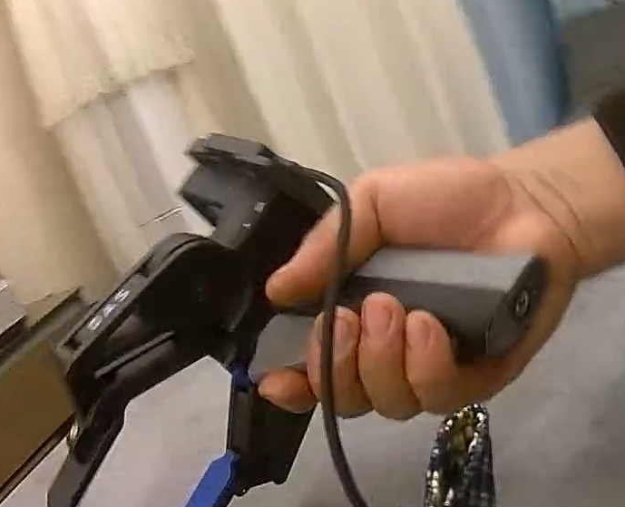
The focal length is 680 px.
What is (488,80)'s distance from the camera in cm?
166.1

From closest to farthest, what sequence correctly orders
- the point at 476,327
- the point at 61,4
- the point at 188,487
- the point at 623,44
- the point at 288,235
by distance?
the point at 476,327 < the point at 288,235 < the point at 188,487 < the point at 623,44 < the point at 61,4

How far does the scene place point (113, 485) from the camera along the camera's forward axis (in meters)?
0.44

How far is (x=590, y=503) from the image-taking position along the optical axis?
24.2 cm

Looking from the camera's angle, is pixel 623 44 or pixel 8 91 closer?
pixel 623 44

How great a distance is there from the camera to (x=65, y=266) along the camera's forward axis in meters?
2.04

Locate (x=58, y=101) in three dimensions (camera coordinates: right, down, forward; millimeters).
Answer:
(-708, -435, 1765)

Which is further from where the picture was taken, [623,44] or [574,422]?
[623,44]

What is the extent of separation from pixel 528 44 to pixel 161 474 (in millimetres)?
1500

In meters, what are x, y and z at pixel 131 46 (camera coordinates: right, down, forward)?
(-0.504, -0.569, 1.756)

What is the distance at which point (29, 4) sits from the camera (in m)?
1.69

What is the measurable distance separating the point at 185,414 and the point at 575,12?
4.852ft

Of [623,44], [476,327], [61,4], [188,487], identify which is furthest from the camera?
[61,4]

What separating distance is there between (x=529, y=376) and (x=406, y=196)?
0.488 feet

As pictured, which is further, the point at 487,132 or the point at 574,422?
the point at 487,132

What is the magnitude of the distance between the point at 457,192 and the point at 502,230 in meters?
0.02

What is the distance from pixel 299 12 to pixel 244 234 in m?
1.62

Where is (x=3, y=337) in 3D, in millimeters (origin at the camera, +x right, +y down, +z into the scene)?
(-729, 166, 1468)

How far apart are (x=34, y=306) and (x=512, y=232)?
1.63 meters

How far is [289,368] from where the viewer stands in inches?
10.13

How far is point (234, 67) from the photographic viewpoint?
6.337 feet

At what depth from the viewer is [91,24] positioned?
1.70 metres

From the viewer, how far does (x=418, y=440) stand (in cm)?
33.9
